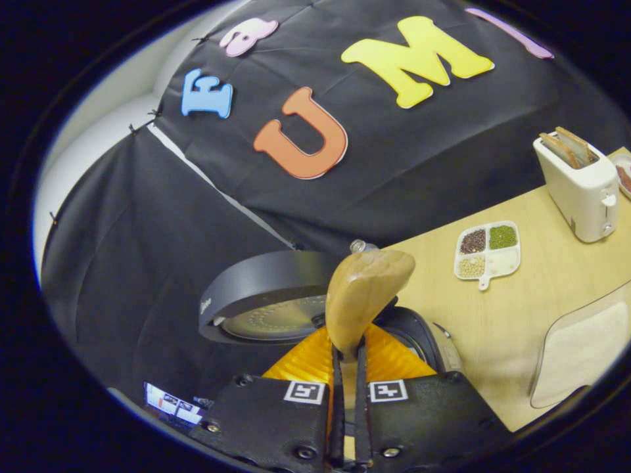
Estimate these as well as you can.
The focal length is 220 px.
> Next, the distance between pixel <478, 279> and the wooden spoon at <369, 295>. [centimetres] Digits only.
42.0
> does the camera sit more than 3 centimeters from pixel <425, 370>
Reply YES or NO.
YES
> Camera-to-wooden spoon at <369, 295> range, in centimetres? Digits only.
8.4
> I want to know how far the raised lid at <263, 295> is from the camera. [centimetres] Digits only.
14.5
